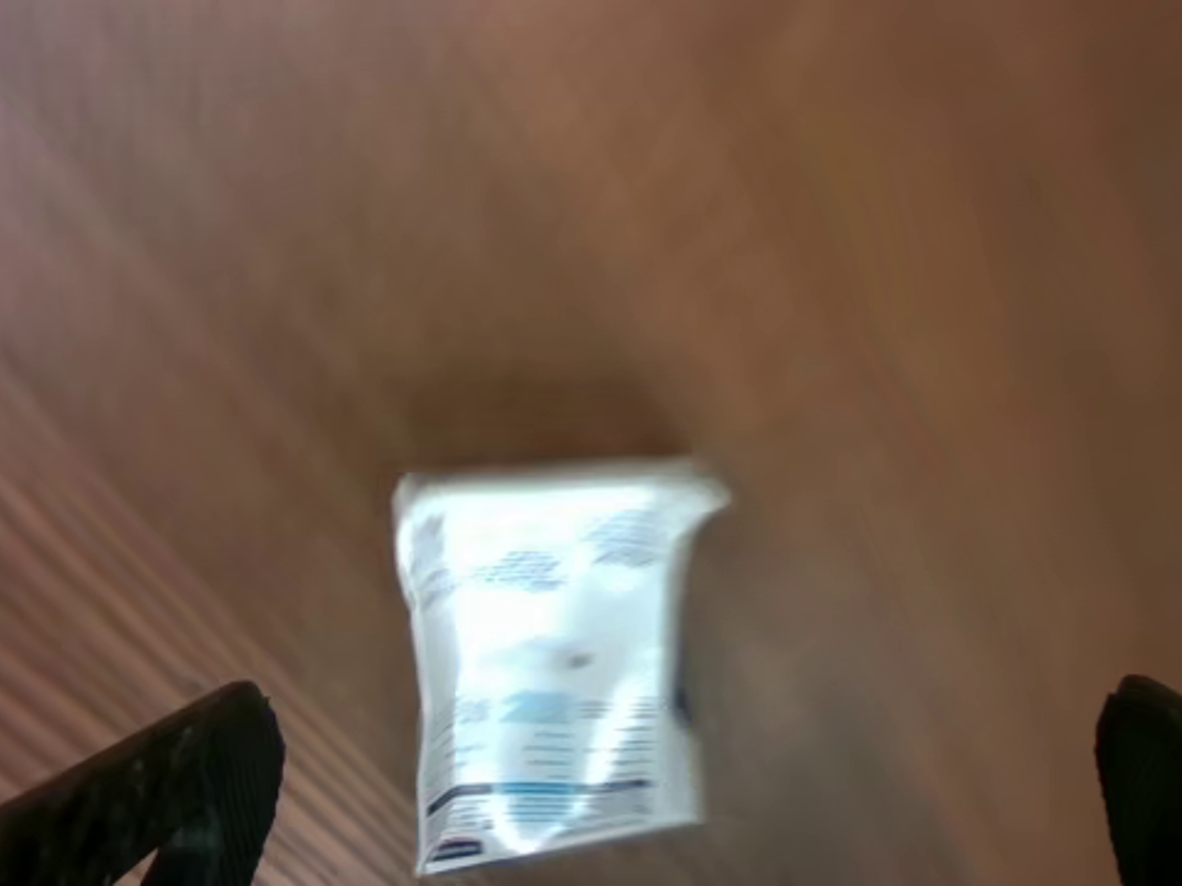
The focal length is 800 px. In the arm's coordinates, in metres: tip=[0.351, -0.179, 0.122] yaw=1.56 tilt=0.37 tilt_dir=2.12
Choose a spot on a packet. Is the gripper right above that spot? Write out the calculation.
Packet: pixel (540, 554)
Going straight down, the gripper lands at: (535, 443)
Offset right in the picture ≈ -0.003 m
Offset up in the picture ≈ -0.022 m
Picture right, in the arm's axes = (cos(yaw), sin(yaw)) = (cos(1.56), sin(1.56)) = (0.011, 1.000)
Picture up, in the arm's axes = (-sin(yaw), cos(yaw)) = (-1.000, 0.011)
Move = offset right × picture right + offset up × picture up = -0.003 × (0.011, 1.000) + (-0.022) × (-1.000, 0.011) = (0.022, -0.003) m
New position = tip + move = (0.351, -0.179) + (0.022, -0.003) = (0.373, -0.182) m
Distance to move = √(0.022² + (-0.003)²) = 0.022 m
Lined up (within 0.02 m)? 0.022 ≥ 0.02, so no
